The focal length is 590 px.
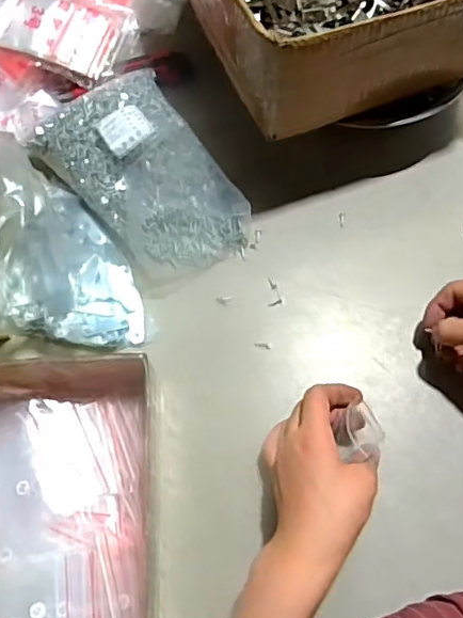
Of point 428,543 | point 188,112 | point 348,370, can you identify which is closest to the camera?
point 428,543

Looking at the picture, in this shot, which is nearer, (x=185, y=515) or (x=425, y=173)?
(x=185, y=515)

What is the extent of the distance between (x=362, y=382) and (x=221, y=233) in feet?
0.656

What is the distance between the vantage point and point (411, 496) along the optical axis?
502 mm

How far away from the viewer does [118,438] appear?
509mm

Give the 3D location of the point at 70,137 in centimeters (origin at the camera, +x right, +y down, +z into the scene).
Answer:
(-15.6, -16.9, 57.9)

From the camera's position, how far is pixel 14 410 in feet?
1.725

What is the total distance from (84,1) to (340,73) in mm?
357

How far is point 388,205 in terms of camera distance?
60.5cm

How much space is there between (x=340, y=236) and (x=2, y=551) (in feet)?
1.326

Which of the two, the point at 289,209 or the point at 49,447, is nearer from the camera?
the point at 49,447

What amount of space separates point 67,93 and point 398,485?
21.04 inches

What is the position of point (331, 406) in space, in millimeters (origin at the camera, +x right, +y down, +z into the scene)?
(82, 78, 487)

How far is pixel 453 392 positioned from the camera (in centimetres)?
52.8

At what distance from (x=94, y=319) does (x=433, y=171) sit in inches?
14.90

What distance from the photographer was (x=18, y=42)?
63.4cm

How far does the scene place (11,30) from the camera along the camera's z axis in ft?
2.082

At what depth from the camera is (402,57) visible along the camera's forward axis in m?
0.504

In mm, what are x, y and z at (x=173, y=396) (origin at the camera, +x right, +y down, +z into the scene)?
(-51, 77, 543)

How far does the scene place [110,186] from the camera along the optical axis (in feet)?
1.861

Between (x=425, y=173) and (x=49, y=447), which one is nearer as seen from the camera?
(x=49, y=447)

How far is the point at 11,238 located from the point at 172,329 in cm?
17.0

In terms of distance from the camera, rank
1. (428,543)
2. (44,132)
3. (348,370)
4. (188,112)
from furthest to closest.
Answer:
(188,112) > (44,132) > (348,370) > (428,543)
